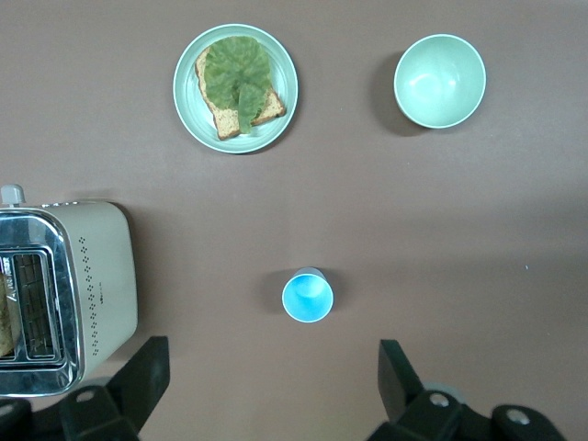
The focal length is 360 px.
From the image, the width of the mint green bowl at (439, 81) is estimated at 13 centimetres.
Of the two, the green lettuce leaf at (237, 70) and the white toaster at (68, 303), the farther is the green lettuce leaf.
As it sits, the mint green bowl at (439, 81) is 5 centimetres tall.
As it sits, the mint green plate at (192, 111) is 2 centimetres tall.
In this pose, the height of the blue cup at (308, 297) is 7 centimetres.
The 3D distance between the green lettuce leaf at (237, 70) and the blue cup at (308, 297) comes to 38 centimetres.
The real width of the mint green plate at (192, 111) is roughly 20 centimetres.
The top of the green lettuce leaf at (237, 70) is 4 centimetres above the table.
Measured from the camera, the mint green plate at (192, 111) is 58 centimetres away.
